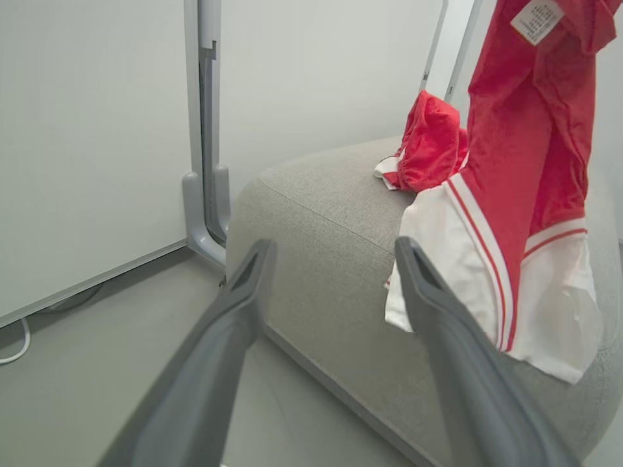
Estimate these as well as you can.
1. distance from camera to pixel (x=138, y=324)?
0.659 metres
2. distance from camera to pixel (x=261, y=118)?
0.795 metres
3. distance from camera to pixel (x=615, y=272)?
0.364 metres
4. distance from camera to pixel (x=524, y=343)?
0.273 metres
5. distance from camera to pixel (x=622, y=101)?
0.920 metres
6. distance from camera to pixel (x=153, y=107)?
0.591 metres
